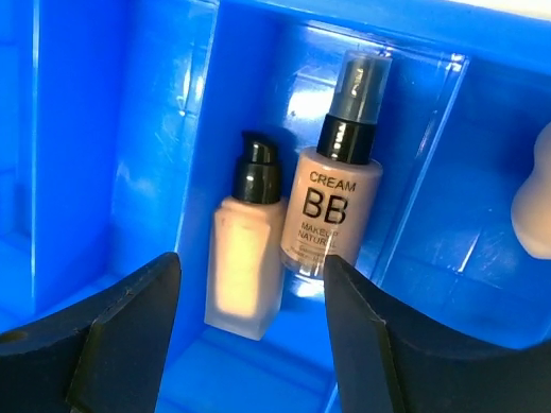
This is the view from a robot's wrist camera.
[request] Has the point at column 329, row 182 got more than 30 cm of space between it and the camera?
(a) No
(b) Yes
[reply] (a) No
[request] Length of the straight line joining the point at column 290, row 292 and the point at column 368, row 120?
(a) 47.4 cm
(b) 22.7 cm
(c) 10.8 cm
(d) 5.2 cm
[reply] (c) 10.8 cm
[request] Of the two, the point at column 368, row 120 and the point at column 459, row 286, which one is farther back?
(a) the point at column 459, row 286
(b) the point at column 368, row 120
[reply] (a) the point at column 459, row 286
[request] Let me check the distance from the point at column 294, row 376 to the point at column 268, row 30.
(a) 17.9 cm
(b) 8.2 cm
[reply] (a) 17.9 cm
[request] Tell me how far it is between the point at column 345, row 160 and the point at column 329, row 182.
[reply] 1.1 cm
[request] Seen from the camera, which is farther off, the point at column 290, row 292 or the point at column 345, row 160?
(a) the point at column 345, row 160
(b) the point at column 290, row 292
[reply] (b) the point at column 290, row 292
